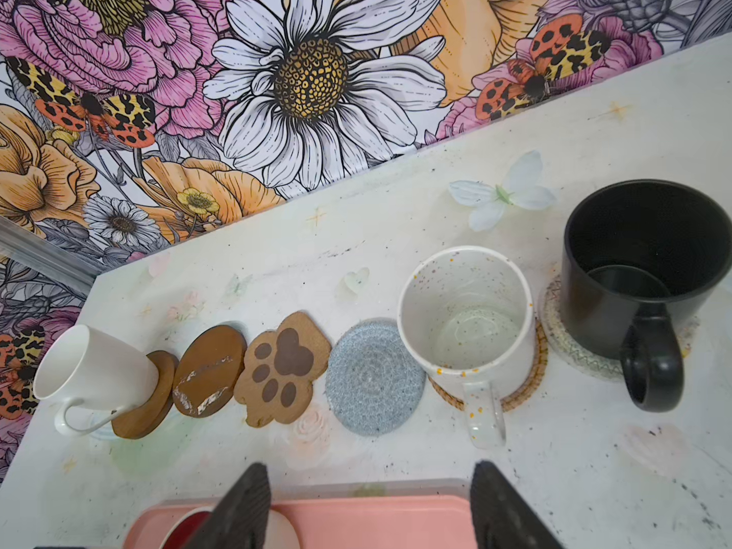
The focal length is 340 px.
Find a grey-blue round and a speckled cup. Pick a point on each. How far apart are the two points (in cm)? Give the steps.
Grey-blue round: at (374, 380), depth ≈ 33.6 cm
Speckled cup: at (467, 311), depth ≈ 31.5 cm
Offset in the image plane ≈ 10.6 cm
Depth offset = 33.6 - 31.5 = 2.1 cm
Straight-line distance = sqrt(offset in the image plane^2 + depth offset^2) = sqrt(10.6^2 + 2.1^2) = 10.8 cm
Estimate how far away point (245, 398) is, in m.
0.390
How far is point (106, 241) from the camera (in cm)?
66.9
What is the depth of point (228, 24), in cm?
37.4
